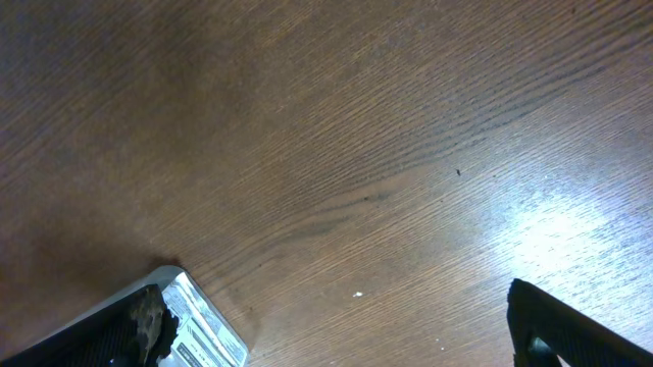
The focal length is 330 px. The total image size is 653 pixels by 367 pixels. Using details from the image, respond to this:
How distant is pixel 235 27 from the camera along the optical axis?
227mm

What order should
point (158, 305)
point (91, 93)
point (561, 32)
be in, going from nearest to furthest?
point (158, 305) < point (561, 32) < point (91, 93)

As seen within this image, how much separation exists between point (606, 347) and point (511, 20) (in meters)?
0.214

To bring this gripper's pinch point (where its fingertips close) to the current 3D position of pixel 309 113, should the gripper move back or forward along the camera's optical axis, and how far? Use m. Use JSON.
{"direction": "forward", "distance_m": 0.143}

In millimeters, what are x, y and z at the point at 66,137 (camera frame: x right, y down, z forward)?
(-202, -36, 258)

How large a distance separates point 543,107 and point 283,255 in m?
0.218

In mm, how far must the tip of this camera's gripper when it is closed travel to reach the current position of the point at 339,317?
201

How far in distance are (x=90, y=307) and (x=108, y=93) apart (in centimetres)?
19.4

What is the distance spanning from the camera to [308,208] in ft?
0.840

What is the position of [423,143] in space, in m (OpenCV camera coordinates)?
(0.072, -0.028, 0.237)

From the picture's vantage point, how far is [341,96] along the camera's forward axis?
0.233m

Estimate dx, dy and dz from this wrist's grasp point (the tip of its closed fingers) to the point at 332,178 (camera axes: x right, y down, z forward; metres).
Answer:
(0.007, -0.037, 0.154)

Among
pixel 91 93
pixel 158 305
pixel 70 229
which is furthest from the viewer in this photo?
pixel 70 229

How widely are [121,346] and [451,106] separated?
0.224 metres

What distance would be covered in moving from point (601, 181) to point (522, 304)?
0.707ft

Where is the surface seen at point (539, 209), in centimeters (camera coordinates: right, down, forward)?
(15.9, 2.0, 24.2)

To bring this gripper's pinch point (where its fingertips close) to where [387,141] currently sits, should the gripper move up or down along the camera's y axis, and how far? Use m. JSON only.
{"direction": "up", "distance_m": 0.064}

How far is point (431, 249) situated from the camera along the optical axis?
0.256 meters

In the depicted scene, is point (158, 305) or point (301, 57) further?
point (301, 57)

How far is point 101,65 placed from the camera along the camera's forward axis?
0.792 feet

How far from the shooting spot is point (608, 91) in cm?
21.8

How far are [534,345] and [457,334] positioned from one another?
0.225 metres

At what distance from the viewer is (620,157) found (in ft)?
0.749

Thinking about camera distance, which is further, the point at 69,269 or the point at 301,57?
the point at 69,269

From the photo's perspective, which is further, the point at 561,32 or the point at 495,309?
the point at 495,309

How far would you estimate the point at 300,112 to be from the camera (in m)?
0.238

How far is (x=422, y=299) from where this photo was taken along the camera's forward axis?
26.8 cm
